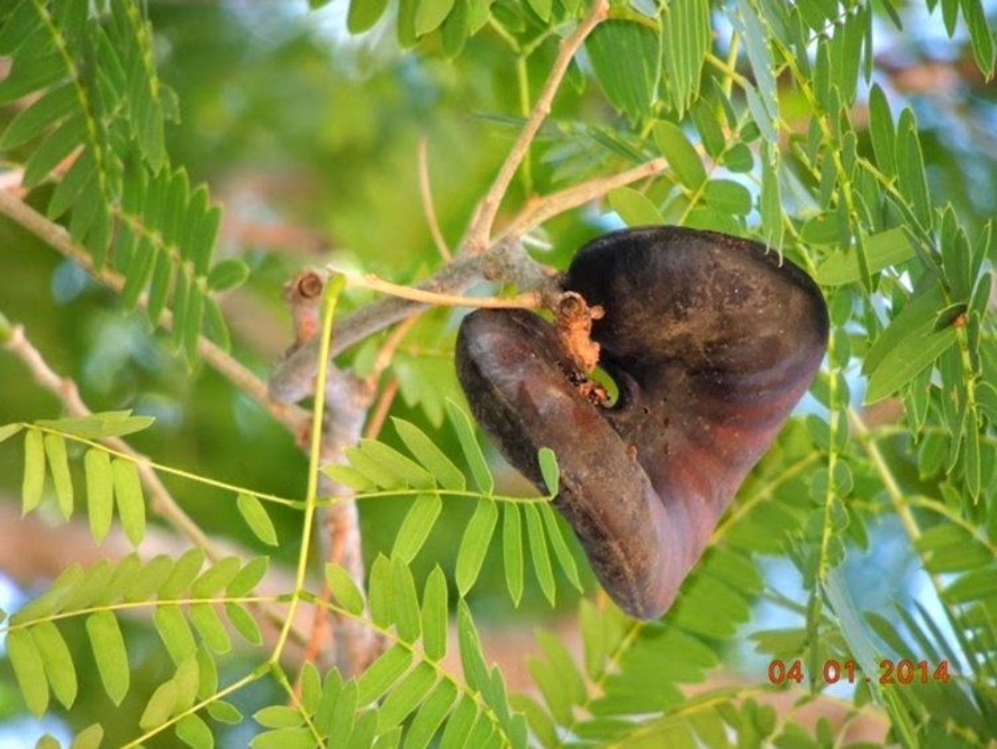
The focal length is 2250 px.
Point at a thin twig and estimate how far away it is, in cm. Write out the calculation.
Position in the image: (439, 298)
Edges: (330, 272), (540, 306)
Size in the image = √((540 - 330)² + (306 - 272)²) = 213 px
Actual size ≈ 3.7 cm
Distance from the camera = focal length · actual size / size in the image = 2250 · 3.7 / 213 = 39.1 cm
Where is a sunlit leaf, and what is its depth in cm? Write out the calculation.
Position in the image: (475, 544)
Edges: (460, 594), (489, 499)
Size in the image = √((489 - 460)² + (594 - 499)²) = 99 px
Actual size ≈ 1.8 cm
Distance from the camera = focal length · actual size / size in the image = 2250 · 1.8 / 99 = 40.9 cm
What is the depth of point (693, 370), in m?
0.401
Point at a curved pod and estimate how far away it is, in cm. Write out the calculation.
Position in the image: (669, 405)
Edges: (570, 522), (749, 242)
Size in the image = √((749 - 570)² + (522 - 242)²) = 332 px
Actual size ≈ 5.8 cm
Distance from the camera = focal length · actual size / size in the image = 2250 · 5.8 / 332 = 39.3 cm
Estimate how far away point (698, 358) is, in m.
0.399
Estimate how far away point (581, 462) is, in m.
0.379
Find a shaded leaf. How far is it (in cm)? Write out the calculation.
Position in the image: (471, 447)
Edges: (449, 399), (489, 494)
Size in the image = √((489 - 449)² + (494 - 399)²) = 103 px
Actual size ≈ 1.8 cm
Distance from the camera = focal length · actual size / size in the image = 2250 · 1.8 / 103 = 39.3 cm
